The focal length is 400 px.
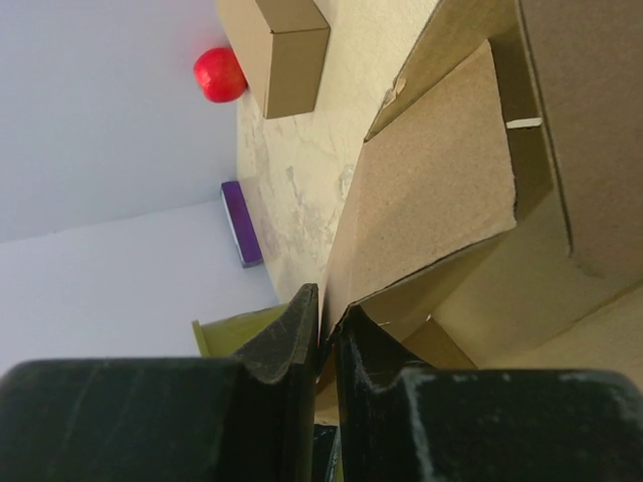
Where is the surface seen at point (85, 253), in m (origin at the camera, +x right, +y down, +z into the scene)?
(-0.503, 0.013, 0.808)

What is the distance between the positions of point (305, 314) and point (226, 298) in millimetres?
755

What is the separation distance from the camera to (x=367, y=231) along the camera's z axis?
10.9cm

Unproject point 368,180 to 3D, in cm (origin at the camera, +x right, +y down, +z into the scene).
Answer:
(1.2, -2.1, 12.2)

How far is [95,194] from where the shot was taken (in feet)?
2.504

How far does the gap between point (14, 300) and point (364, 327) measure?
2.901 ft

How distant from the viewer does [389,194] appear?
109 mm

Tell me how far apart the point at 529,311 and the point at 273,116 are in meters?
0.286

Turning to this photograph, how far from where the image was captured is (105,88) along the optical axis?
0.584 m

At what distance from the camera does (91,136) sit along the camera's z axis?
2.115ft

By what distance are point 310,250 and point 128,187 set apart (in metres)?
0.470

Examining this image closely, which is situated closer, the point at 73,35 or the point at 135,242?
the point at 73,35

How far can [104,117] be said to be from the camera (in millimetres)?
626

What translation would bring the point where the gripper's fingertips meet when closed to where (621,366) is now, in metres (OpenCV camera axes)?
(0.129, 0.034, 0.021)

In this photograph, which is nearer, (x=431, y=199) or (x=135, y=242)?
(x=431, y=199)

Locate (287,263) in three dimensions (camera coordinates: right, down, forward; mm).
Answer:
(-69, 27, 655)

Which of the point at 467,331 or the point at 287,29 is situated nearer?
the point at 467,331

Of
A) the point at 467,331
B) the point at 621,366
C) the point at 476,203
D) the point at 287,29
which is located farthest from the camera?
the point at 287,29

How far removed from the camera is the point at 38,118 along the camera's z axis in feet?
1.909

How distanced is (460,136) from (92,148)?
73.0 centimetres

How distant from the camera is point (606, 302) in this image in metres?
0.169

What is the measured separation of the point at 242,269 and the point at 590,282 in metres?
0.761

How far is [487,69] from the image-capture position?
10.0 cm

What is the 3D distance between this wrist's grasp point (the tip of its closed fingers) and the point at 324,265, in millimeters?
344

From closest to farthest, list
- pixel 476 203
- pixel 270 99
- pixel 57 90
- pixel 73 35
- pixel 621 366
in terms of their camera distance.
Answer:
pixel 476 203 < pixel 621 366 < pixel 270 99 < pixel 73 35 < pixel 57 90

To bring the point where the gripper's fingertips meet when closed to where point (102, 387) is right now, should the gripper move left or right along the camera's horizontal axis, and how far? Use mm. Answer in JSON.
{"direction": "left", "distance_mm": 17}

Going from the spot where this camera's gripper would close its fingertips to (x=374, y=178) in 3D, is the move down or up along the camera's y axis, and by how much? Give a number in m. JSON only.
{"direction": "up", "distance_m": 0.039}
